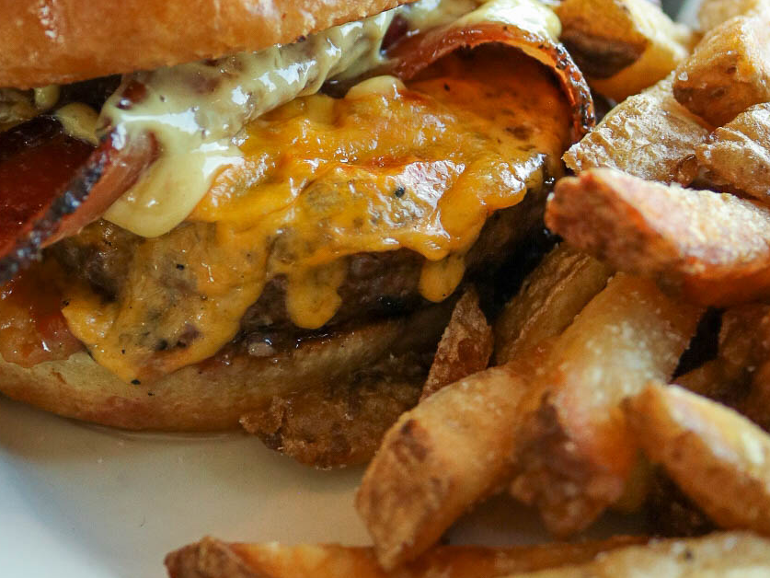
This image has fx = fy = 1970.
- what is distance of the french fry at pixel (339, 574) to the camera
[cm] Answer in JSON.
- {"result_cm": 24.8}
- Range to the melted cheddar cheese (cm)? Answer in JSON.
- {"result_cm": 28.9}
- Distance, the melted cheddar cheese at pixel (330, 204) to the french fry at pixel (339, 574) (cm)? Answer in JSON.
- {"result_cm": 6.1}
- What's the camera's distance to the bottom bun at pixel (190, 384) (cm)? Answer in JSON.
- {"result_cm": 30.2}
